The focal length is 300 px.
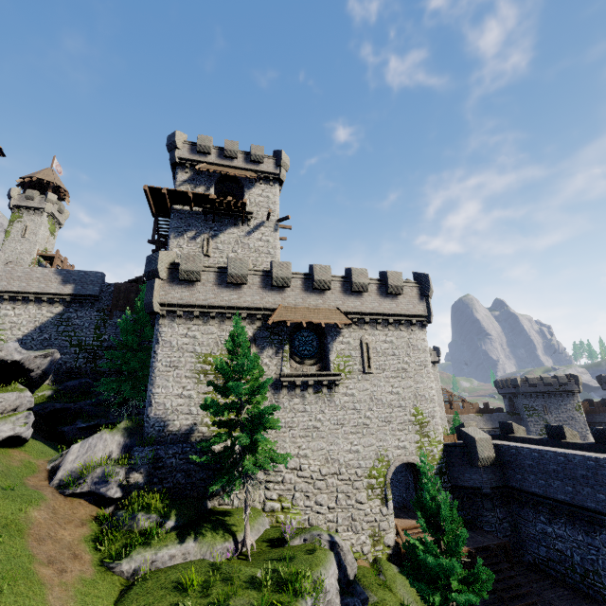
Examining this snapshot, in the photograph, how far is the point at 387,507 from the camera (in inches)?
746

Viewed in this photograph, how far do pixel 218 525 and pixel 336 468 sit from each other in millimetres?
7683

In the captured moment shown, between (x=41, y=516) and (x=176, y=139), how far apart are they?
1137 inches

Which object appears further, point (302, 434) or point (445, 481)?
point (445, 481)

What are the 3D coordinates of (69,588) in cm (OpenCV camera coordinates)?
(-769, 940, 998)

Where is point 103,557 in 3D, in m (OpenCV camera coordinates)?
(-7.79, 9.93, 11.84)

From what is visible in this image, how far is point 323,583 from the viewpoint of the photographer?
1129cm

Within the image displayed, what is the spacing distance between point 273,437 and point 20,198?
63750 mm

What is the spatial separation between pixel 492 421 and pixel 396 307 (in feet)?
173

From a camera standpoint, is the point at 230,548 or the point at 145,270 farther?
the point at 145,270

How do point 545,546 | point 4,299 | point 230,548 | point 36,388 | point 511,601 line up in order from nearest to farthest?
point 230,548
point 511,601
point 545,546
point 36,388
point 4,299

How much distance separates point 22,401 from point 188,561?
13875 mm

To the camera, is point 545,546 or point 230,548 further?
point 545,546

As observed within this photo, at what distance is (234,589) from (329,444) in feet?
31.8

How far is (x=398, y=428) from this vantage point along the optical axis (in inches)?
823

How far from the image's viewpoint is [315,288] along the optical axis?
21.8 meters

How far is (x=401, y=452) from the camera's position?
20453 mm

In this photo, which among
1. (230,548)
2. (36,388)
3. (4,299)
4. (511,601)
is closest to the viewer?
(230,548)

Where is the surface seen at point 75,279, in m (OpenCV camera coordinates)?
(-22.54, -2.30, 29.98)

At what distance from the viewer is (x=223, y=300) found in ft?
65.5

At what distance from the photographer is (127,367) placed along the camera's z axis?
23.3 m

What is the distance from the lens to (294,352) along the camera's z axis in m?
21.2

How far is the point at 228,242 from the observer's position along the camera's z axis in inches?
1088
